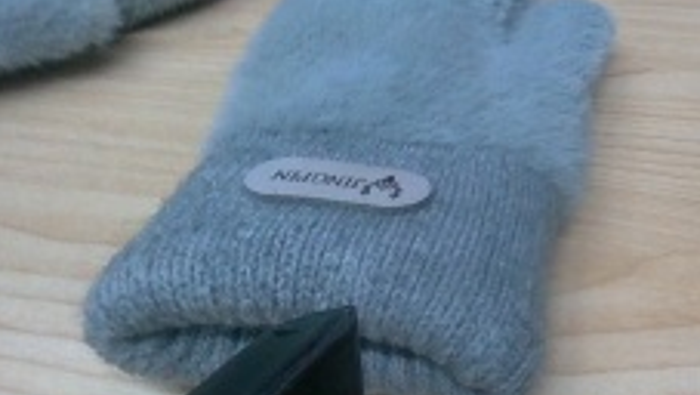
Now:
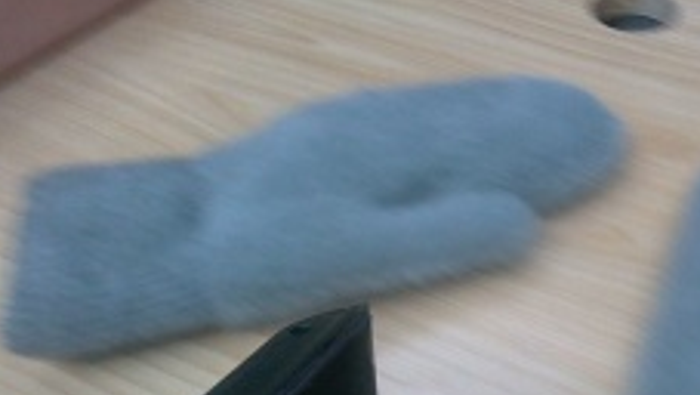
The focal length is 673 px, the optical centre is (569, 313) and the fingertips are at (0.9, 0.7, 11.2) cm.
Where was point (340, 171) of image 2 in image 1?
out of view
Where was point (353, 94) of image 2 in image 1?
out of view
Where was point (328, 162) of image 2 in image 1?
out of view
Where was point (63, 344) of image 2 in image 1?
out of view
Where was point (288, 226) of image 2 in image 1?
out of view
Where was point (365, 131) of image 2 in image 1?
out of view
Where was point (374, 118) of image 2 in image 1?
out of view
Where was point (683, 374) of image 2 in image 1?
[273, 75]
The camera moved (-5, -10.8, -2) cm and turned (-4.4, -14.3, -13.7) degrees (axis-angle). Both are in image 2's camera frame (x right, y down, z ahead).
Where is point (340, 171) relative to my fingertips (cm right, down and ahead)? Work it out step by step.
Match in image 1: out of view, so can't triangulate
Estimated depth ≈ 24.1 cm
Right of the camera = (x − centre x) × depth ÷ focal length = (340 − 569) × 24.1 ÷ 673 = -8.2 cm
Down from the camera = (y − centre y) × depth ÷ focal length = (171 − 313) × 24.1 ÷ 673 = -5.1 cm
From the fingertips = (right, down, depth) − fingertips = (-8.2, -5.1, 24.1) − (0.9, 0.7, 11.2) = (-9.1, -5.8, 12.9) cm
Between the fingers? no
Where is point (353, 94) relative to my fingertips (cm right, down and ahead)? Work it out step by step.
Match in image 1: out of view, so can't triangulate
Estimated depth ≈ 26.8 cm
Right of the camera = (x − centre x) × depth ÷ focal length = (353 − 569) × 26.8 ÷ 673 = -8.6 cm
Down from the camera = (y − centre y) × depth ÷ focal length = (94 − 313) × 26.8 ÷ 673 = -8.7 cm
From the fingertips = (right, down, depth) − fingertips = (-8.6, -8.7, 26.8) − (0.9, 0.7, 11.2) = (-9.5, -9.4, 15.6) cm
Between the fingers? no
